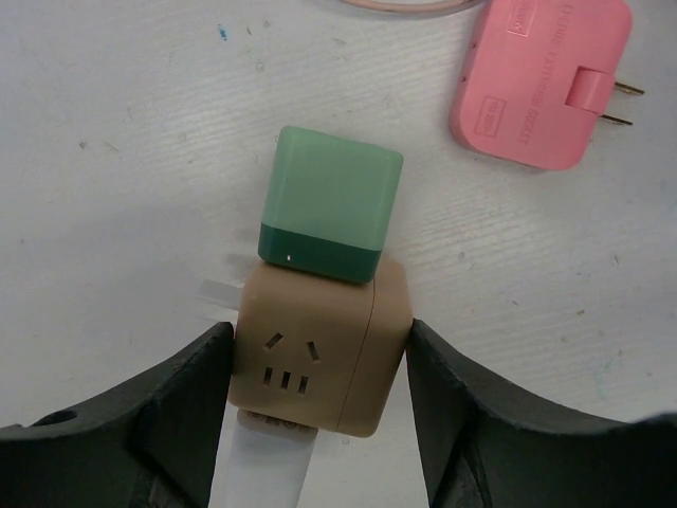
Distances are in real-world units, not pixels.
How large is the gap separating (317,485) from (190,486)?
0.146 m

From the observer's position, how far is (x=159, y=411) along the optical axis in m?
0.082

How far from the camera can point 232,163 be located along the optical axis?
0.589 feet

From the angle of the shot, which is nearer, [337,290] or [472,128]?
[337,290]

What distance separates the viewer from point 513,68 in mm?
155

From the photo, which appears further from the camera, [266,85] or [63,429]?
[266,85]

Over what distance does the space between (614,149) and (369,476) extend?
0.661 ft

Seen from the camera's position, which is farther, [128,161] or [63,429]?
[128,161]

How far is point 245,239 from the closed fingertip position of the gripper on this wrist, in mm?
64

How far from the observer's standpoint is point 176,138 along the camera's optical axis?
0.177 metres

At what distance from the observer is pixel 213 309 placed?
0.647ft

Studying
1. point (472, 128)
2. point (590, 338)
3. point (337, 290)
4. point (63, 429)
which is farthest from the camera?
point (590, 338)

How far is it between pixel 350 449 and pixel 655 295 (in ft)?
0.557

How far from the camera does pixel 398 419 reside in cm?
21.4

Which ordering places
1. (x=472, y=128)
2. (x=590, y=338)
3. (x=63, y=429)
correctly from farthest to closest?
(x=590, y=338), (x=472, y=128), (x=63, y=429)

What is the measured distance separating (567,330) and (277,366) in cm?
14.6

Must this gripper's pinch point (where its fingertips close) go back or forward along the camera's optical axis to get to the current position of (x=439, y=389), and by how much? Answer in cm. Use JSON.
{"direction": "back", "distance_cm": 5.0}

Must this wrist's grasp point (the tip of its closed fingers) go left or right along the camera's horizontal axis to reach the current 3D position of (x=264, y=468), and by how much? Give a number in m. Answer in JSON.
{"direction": "left", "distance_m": 0.022}

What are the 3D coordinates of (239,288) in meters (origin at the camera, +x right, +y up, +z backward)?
(-0.050, -0.015, -0.195)

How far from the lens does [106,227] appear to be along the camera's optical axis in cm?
18.7

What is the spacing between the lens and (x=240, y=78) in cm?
17.0

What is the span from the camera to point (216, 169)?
180 millimetres

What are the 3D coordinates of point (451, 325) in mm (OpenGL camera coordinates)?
(51, -33, -200)

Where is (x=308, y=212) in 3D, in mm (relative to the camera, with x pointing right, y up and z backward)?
(-12, 14, -131)

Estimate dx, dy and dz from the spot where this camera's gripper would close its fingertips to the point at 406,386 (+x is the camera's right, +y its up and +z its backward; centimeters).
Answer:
(3.9, -4.1, -6.0)

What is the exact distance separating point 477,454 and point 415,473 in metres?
0.171

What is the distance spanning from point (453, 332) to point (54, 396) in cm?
20.6
